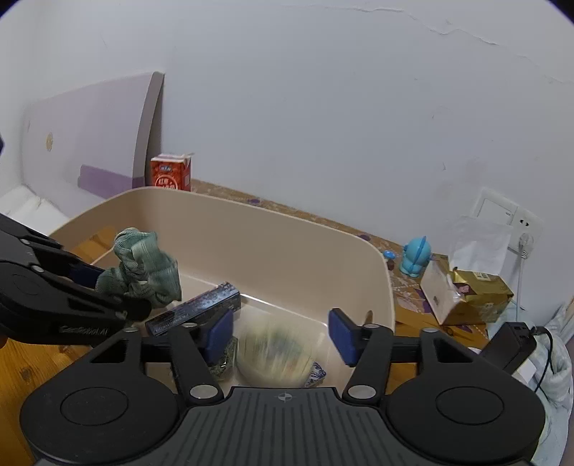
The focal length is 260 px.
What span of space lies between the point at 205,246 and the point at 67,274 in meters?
0.171

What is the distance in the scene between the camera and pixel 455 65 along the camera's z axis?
0.314 meters

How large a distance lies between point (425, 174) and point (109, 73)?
98.6 cm

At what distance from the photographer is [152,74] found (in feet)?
1.711

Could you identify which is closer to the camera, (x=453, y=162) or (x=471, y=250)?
(x=471, y=250)

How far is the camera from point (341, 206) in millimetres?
537

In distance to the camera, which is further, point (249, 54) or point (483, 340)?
point (249, 54)

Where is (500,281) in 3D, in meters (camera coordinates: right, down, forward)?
(0.347, 0.046, 0.326)

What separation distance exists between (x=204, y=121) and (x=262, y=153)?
0.176 m

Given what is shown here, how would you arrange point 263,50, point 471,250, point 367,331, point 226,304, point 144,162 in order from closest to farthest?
point 367,331
point 226,304
point 471,250
point 263,50
point 144,162

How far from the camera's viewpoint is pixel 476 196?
0.407 meters

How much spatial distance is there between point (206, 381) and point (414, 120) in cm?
50.3

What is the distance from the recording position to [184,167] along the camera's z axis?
1.218 ft

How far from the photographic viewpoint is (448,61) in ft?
1.037

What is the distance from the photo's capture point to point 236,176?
1.991 feet

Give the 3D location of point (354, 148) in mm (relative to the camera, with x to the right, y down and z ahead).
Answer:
(134, -199, 473)

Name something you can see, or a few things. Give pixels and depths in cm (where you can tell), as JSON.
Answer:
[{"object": "gold packet", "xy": [474, 294], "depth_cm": 30.1}, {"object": "dark long box", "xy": [194, 312], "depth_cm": 25.4}, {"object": "black charger", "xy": [509, 344]}]

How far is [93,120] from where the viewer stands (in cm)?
63.8
